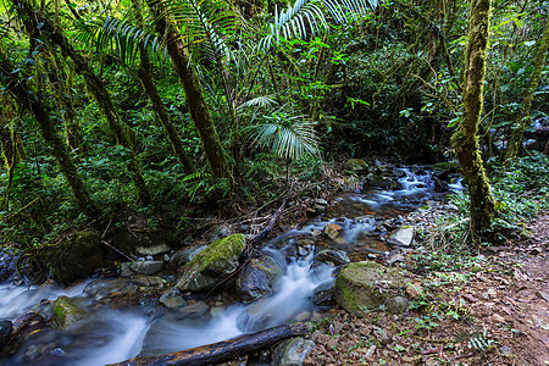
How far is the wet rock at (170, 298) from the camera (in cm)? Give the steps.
Edges: (163, 305), (181, 294)
Physical size ≈ 26.7 cm
Size in the image = √((181 − 163)² + (305 − 294)²) = 21 px
Focal length ≈ 250 px
Depth = focal length × physical size ÷ size in the image = 250 × 26.7 ÷ 21 = 317.9 cm
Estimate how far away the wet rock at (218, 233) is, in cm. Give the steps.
Edges: (208, 238), (231, 229)
Physical size ≈ 42.7 cm
Size in the image = √((231 − 208)² + (238 − 229)²) = 25 px
Depth = focal length × physical size ÷ size in the image = 250 × 42.7 ÷ 25 = 427.0 cm
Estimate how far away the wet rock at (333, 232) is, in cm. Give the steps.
Edges: (324, 225), (338, 235)
Physical size ≈ 29.6 cm
Size in the image = √((338 − 324)² + (235 − 225)²) = 17 px
Depth = focal length × physical size ÷ size in the image = 250 × 29.6 ÷ 17 = 435.3 cm
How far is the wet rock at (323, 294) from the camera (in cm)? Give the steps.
Edges: (325, 282), (325, 306)
Physical size ≈ 28.7 cm
Size in the image = 306 − 282 = 24 px
Depth = focal length × physical size ÷ size in the image = 250 × 28.7 ÷ 24 = 299.0 cm
